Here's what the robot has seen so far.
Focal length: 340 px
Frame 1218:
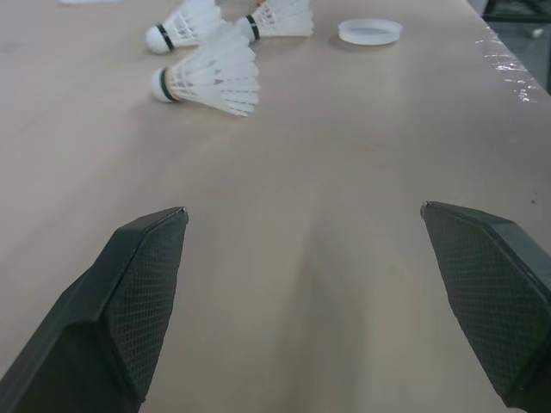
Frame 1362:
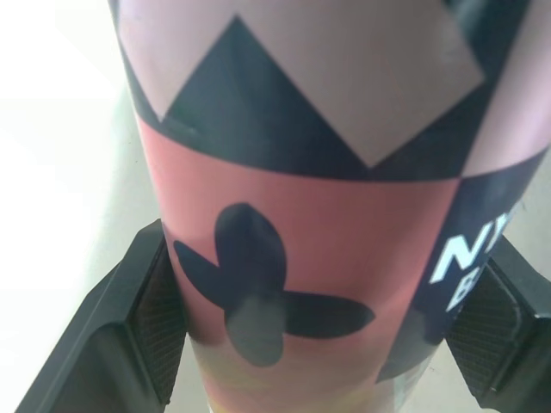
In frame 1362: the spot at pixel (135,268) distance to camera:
6 cm
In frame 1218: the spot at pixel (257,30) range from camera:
34 cm
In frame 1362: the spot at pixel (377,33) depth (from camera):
4 cm
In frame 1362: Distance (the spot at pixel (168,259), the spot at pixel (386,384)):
5 cm
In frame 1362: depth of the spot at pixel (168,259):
7 cm
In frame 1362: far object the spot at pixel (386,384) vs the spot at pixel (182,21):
the spot at pixel (386,384)
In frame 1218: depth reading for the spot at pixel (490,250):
7 cm
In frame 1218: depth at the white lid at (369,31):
37 cm
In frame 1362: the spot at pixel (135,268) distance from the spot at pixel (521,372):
7 cm
